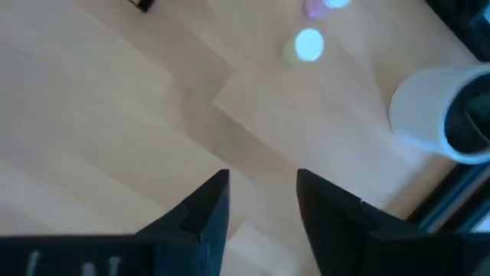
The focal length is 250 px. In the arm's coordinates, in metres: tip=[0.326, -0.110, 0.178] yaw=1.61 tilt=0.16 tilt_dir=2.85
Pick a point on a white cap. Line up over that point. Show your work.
White cap: at (308, 41)
Where the gripper would land: (244, 119)
Gap right in the picture ≈ 0.051 m
Gap up in the picture ≈ 0.078 m
Picture right, in the arm's axes = (cos(yaw), sin(yaw)) = (cos(1.61), sin(1.61)) = (-0.039, 0.999)
Picture up, in the arm's axes = (-sin(yaw), cos(yaw)) = (-0.999, -0.039)
Move = gap right * picture right + gap up * picture up = 0.051 * (-0.039, 0.999) + 0.078 * (-0.999, -0.039) = (-0.080, 0.048) m
Goal = tip + move = (0.326, -0.110) + (-0.080, 0.048) = (0.246, -0.062) m
Length of the move = sqrt((-0.080)^2 + 0.048^2) = 0.093 m
Lined up already (within 0.02 m)? 0.093 >= 0.02, so no
